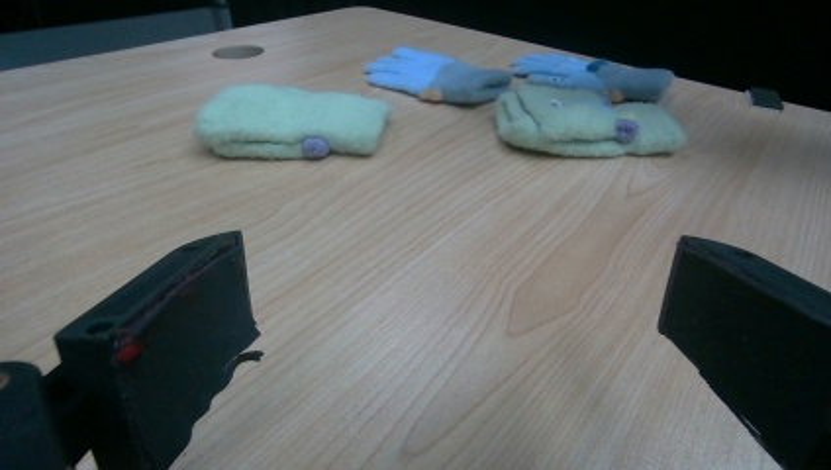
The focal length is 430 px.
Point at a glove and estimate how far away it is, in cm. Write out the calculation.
Pixel: (628, 83)
Opposite edges: (512, 66), (665, 90)
Size in pixels = sqrt((665 - 512)^2 + (90 - 66)^2) = 155 px
Real size ≈ 12.9 cm
Depth = focal length * real size / size in pixels = 430 * 12.9 / 155 = 35.8 cm
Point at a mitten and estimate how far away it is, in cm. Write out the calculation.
Pixel: (263, 122)
Opposite edges: (196, 121), (385, 121)
Size in pixels = 385 - 196 = 189 px
Real size ≈ 11.0 cm
Depth = focal length * real size / size in pixels = 430 * 11.0 / 189 = 25.0 cm
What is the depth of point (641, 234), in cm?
21.2
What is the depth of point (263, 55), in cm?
42.1
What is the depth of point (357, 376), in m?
0.143
